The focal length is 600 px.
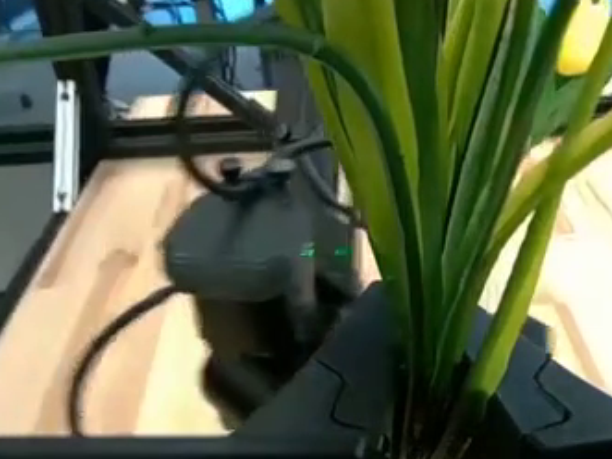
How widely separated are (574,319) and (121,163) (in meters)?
0.55

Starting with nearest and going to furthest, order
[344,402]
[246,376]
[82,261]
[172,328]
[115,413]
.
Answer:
[344,402]
[246,376]
[115,413]
[172,328]
[82,261]

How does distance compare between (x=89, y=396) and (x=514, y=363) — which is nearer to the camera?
(x=514, y=363)

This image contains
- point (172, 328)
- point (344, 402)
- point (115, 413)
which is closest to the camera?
point (344, 402)

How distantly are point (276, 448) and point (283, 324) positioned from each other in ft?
0.74

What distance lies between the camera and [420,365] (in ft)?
0.27

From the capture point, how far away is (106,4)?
2.205 feet

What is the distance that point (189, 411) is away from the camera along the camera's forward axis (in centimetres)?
46.1

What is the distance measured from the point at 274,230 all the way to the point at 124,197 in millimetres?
496

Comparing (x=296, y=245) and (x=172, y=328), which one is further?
(x=172, y=328)

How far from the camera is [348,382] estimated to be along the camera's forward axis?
0.07 metres

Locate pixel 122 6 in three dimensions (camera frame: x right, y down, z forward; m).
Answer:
(-0.202, -0.249, 0.685)

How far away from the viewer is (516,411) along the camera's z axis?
0.204 feet

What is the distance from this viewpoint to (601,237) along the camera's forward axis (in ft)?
1.89

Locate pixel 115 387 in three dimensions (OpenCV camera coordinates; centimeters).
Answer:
(-14.6, 12.2, 48.6)

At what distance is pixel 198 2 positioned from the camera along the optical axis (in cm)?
163.2

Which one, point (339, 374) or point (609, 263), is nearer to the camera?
point (339, 374)

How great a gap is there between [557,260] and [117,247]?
17.18 inches

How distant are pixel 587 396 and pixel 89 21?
29.01 inches

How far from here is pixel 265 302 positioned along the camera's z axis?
25.0 cm

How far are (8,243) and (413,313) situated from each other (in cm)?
221.4

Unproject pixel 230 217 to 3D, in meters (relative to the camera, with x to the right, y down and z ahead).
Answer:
(-0.031, -0.005, 0.261)

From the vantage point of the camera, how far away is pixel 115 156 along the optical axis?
0.78 metres
